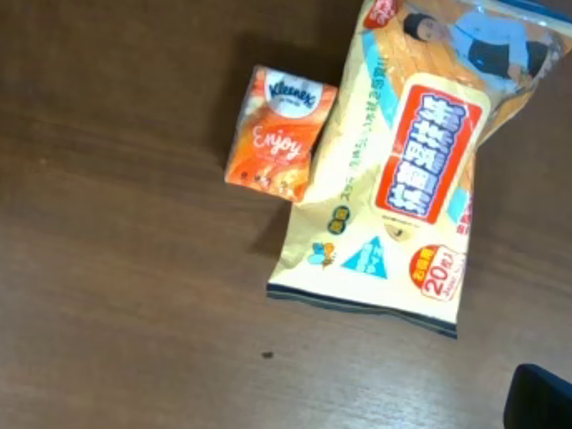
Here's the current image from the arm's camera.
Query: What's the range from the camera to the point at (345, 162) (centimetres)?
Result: 33.5
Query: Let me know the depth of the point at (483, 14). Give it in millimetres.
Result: 311
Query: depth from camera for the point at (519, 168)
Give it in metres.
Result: 0.388
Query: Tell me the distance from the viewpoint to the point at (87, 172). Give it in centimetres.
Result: 34.5
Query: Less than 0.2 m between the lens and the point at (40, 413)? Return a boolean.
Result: False
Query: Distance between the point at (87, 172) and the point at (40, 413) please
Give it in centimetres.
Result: 17.9
